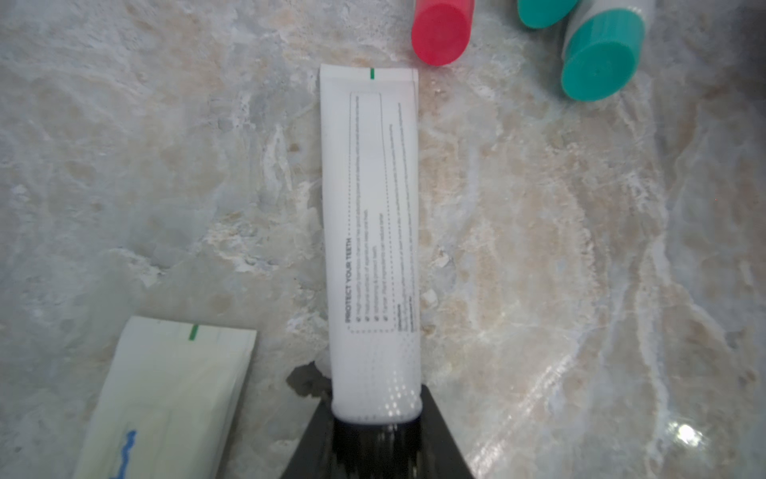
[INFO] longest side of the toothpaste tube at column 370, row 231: 13.3 centimetres
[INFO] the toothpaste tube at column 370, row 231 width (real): 3.5 centimetres
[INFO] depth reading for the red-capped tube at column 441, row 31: 12.0 centimetres
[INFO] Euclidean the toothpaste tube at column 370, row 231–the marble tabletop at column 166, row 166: 9.9 centimetres
